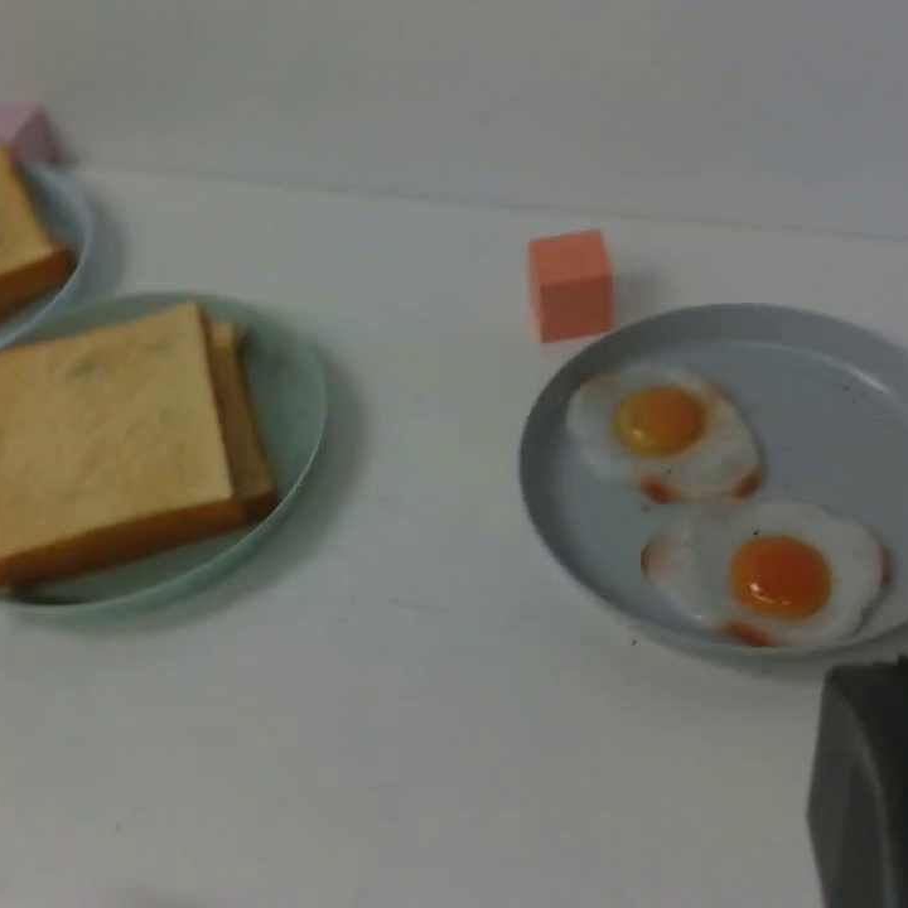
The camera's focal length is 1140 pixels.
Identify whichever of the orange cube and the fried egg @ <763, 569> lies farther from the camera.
orange cube

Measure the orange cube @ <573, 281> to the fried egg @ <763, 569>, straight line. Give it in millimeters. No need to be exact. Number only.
164

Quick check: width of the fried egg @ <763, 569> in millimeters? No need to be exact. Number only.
90

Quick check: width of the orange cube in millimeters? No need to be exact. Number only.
38

